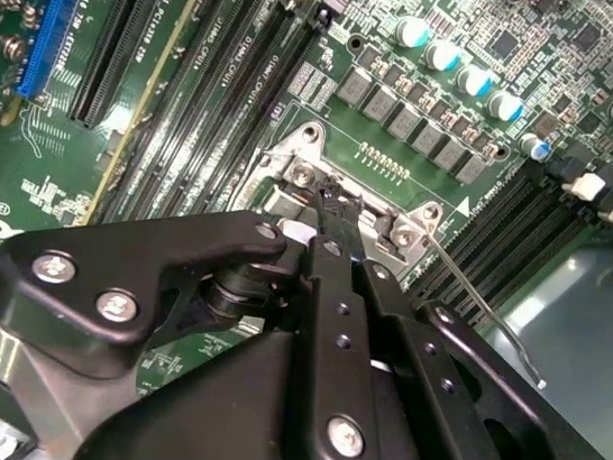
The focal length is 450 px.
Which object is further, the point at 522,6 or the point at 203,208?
the point at 203,208

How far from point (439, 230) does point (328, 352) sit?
11.1 centimetres

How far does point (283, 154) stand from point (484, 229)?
8.2 centimetres

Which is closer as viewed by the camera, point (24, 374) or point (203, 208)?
point (24, 374)

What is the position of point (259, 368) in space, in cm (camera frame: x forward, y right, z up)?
(7.7, -0.8, -2.4)

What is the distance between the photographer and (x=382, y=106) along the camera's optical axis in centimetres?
14.6

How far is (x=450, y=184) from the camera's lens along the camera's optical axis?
168mm

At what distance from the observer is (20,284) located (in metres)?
0.064

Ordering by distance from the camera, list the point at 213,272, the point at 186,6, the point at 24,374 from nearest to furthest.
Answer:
the point at 24,374 → the point at 213,272 → the point at 186,6

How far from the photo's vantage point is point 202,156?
15.7 centimetres

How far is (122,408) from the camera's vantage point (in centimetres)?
6.1

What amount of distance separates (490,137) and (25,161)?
0.166 meters

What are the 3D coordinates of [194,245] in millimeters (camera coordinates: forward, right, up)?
(96, -24, -3)

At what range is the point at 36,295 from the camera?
6.4 centimetres

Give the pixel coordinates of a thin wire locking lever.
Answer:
(483, 306)

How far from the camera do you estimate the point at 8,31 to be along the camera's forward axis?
0.371 ft

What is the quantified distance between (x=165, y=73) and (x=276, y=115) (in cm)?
3.9

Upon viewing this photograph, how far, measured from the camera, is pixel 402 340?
0.319ft
